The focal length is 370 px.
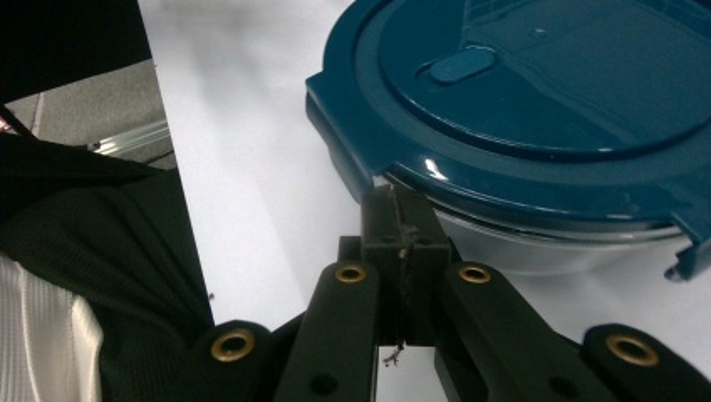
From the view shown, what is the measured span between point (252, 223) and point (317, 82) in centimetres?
8.0

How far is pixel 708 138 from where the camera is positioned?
9.4 centimetres

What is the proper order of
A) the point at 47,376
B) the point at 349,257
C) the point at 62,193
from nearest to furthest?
the point at 349,257 → the point at 47,376 → the point at 62,193

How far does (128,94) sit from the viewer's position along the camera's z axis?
4.347 ft

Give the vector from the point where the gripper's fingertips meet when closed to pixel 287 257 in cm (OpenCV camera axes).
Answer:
(-3.9, 1.9, 5.1)

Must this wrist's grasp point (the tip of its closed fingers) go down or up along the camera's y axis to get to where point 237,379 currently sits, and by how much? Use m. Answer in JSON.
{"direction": "down", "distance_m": 0.018}

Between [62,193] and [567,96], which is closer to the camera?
[567,96]

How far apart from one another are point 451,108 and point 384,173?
0.117 ft

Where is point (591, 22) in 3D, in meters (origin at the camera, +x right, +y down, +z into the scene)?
(0.082, -0.062, 0.125)

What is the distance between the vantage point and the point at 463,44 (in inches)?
4.99

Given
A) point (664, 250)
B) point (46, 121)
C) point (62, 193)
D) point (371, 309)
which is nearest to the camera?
point (371, 309)

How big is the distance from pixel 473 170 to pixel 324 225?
8.8cm

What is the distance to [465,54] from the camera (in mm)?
123

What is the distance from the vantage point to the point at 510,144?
0.099 metres

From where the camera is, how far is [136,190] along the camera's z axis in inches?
11.21

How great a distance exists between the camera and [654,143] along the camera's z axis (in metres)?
0.093

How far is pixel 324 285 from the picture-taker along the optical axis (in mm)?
68

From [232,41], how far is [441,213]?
25.1cm

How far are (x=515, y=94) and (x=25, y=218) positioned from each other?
0.302 meters

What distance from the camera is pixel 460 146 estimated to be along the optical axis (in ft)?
0.343

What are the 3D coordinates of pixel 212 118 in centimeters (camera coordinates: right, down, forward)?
(-8.8, -5.1, 22.6)

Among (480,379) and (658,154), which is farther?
(658,154)

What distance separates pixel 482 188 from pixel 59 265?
251 millimetres

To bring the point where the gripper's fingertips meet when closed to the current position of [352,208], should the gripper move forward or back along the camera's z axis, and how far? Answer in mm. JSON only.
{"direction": "forward", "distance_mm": 63}

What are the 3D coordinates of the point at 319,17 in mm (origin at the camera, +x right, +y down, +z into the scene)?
(-28, -143, 283)

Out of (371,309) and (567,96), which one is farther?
(567,96)

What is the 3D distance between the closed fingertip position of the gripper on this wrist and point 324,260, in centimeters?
5.6
